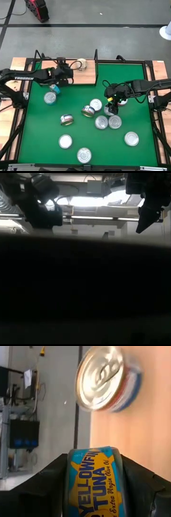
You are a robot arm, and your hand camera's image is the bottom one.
proximity winner the spot at pixel (129, 398) vs the spot at pixel (10, 389):
spot at pixel (129, 398)
depth to the blue-and-yellow tuna tin at (93, 481) (m):
0.08
the spot at pixel (48, 354) or the spot at pixel (26, 409) nearer camera:
spot at pixel (48, 354)
